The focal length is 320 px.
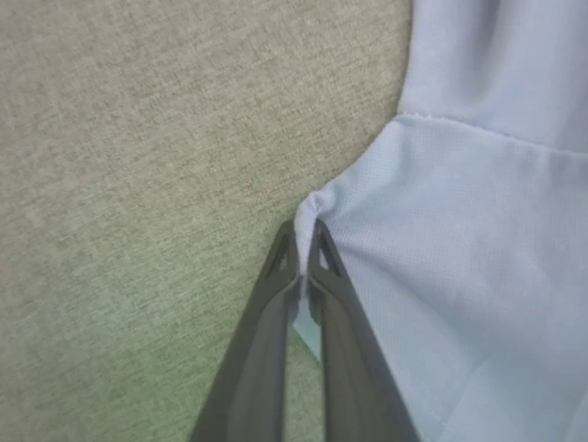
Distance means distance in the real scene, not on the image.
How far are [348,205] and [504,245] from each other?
5.4cm

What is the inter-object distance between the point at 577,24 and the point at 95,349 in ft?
0.63

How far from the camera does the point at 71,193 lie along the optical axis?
94 millimetres

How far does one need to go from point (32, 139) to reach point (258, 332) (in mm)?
92

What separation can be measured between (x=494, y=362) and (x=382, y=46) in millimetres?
109

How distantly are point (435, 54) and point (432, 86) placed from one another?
10mm

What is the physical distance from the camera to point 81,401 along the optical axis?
9.8 centimetres

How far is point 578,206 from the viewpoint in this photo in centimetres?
10.5

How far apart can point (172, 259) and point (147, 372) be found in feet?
0.12

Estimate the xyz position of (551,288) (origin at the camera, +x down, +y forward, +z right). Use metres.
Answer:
(0.022, 0.103, 0.086)

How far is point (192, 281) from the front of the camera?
0.10 meters

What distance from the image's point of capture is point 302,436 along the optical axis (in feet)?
0.33

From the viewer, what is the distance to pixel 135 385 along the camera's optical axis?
9.8cm

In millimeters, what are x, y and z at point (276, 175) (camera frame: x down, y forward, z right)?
(-14, 94, -5)

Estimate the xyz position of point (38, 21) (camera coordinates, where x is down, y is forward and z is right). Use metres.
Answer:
(-0.064, 0.092, -0.082)

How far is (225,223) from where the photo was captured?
95 mm

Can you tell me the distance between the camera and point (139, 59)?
0.304 feet

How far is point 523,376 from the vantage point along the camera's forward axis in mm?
106
